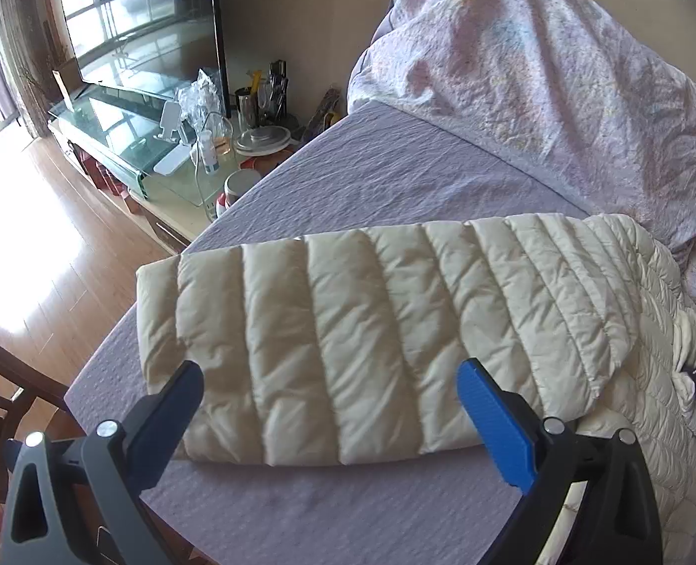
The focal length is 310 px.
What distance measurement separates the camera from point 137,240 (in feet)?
3.464

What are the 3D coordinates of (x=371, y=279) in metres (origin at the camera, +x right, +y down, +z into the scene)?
(0.016, -0.002, 0.204)

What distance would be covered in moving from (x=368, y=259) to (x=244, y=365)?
108 mm

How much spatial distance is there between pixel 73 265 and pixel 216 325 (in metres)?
1.409

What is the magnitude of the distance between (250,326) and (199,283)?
4.6 cm

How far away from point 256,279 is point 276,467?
120mm

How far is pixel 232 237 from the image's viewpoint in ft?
0.760

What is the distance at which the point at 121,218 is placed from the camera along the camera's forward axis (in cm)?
110.0

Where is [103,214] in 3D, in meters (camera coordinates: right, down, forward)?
(-1.170, -0.326, 1.103)

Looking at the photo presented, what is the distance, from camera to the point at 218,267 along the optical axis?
191 millimetres

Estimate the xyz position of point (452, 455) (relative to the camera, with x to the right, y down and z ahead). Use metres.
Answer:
(0.068, 0.112, 0.167)

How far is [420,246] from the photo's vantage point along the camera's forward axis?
8.80 inches

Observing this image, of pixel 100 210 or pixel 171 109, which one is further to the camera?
pixel 100 210

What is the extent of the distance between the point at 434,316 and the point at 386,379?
0.180 feet

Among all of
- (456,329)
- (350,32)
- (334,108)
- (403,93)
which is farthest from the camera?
(334,108)

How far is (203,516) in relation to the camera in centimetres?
13.2

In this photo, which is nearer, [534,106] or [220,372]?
[220,372]

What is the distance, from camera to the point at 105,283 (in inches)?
37.57

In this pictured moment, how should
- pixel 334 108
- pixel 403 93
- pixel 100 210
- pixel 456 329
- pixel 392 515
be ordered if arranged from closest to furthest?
1. pixel 392 515
2. pixel 456 329
3. pixel 403 93
4. pixel 334 108
5. pixel 100 210

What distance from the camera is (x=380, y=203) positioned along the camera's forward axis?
265mm

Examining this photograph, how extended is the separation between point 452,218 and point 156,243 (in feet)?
3.859

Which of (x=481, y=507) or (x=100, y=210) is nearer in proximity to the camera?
(x=481, y=507)

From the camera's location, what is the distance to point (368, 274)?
0.205 m
